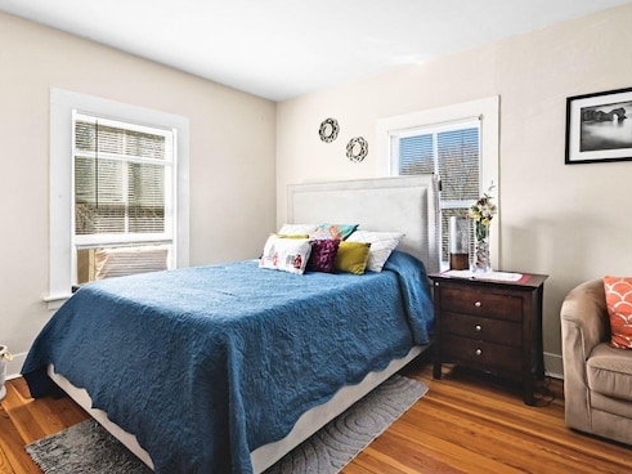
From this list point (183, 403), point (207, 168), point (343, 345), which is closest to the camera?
point (183, 403)

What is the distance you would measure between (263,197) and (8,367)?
2719 millimetres

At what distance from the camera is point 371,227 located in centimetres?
342

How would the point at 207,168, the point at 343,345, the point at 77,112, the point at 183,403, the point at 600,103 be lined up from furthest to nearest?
the point at 207,168, the point at 77,112, the point at 600,103, the point at 343,345, the point at 183,403

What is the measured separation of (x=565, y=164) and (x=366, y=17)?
1.78 metres

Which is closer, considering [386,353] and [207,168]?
[386,353]

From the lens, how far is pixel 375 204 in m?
3.42

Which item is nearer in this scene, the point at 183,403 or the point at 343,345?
the point at 183,403

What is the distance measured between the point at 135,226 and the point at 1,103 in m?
1.28

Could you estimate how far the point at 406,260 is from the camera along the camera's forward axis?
2.94 m

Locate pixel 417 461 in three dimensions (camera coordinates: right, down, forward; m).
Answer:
(0.49, 1.07, 1.81)

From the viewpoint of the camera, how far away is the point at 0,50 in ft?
8.58

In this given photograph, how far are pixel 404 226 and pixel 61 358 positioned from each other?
8.48ft

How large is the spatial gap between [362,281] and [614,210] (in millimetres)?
1776

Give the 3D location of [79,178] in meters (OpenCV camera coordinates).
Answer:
(-1.92, -0.48, 3.08)

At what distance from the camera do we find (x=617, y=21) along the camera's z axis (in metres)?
2.39

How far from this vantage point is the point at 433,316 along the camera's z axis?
9.52 ft

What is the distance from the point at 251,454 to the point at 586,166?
9.00 feet

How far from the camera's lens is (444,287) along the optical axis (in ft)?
8.68

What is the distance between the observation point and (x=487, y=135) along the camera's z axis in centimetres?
297

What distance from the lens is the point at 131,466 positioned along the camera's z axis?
5.96 feet

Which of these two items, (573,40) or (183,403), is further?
(573,40)

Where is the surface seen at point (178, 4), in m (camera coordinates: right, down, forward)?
(-0.91, -1.54, 2.45)
